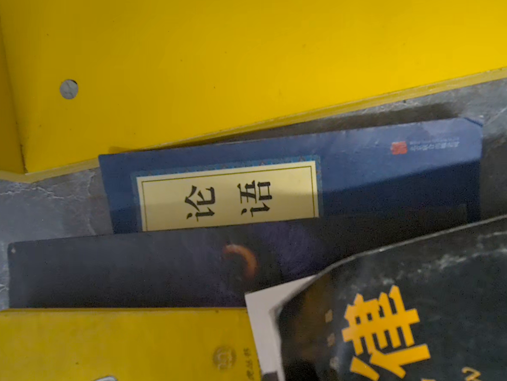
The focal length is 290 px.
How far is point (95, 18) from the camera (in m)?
0.15
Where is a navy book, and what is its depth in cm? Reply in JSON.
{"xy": [401, 168], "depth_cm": 13.0}
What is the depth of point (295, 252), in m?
0.13
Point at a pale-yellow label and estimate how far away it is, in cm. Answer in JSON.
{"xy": [261, 193], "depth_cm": 13.7}
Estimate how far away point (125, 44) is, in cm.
14.9
